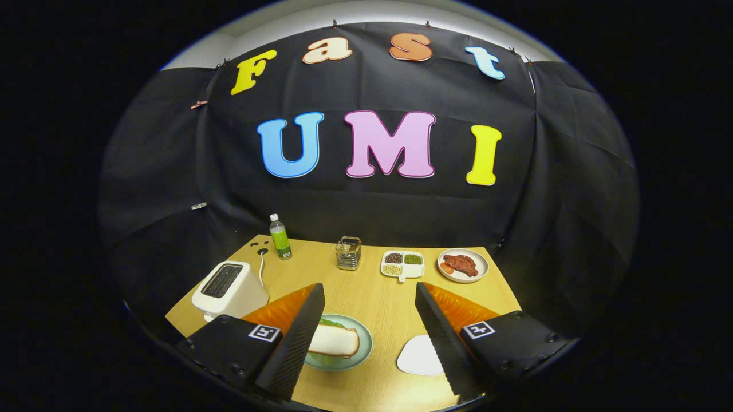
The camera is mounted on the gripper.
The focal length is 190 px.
> How much distance separates the camera from the worktop at pixel (372,292) in centimetres? Roughly is fine.
55 cm
> I'm trying to figure out if the leafy greens at pixel (331,323) or the green plate at pixel (362,349) is closer to the camera. Which?
the green plate
> Find the real distance, not the image one, between the green plate at pixel (362,349) and the toaster at pixel (229,290). Use centimetres. Roughly is fine.
35 cm
> Is the toaster at pixel (229,290) less than 80 cm away from where the picture was taken?
yes
> What distance is there between the worktop at pixel (372,292) and the leafy greens at pixel (331,323) in centimetres? Roughly is fine.
19 cm
> How far away does the spot at (267,127) sit from the point where this was shot in centimetres? Roughly is fine.
67 cm
> How far is the spot at (383,239) to the spot at (280,313) in centimetres? Roughly is fine.
78 cm
